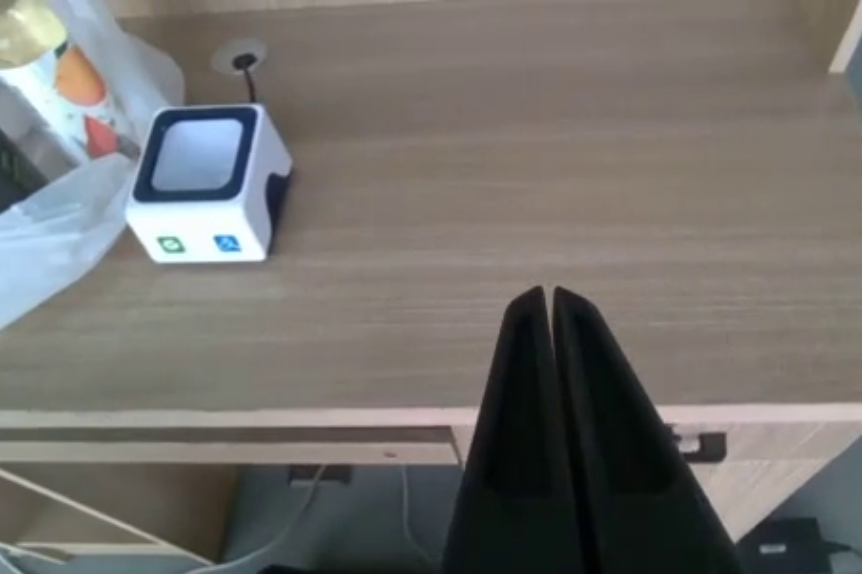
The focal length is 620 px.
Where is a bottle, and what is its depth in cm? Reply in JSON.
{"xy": [14, 31], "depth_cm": 44.8}
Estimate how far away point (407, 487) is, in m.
1.123
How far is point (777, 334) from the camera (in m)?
0.445
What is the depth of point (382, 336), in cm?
45.8
